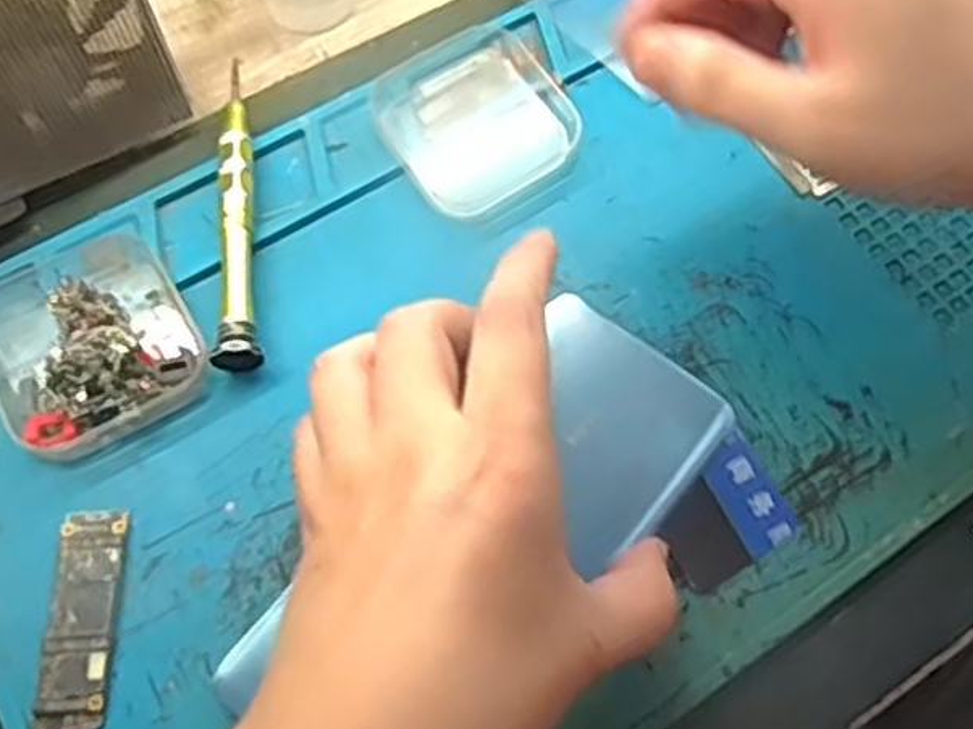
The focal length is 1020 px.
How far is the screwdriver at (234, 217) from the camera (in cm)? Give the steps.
Opposite edges: (238, 61), (236, 375)
Real span across the view ~ 10.9 cm
Apparent span = sqrt((238 - 236)**2 + (375 - 61)**2) = 314 px
Distance from the camera = focal length * real span / apparent span = 1020 * 10.9 / 314 = 35.4 cm
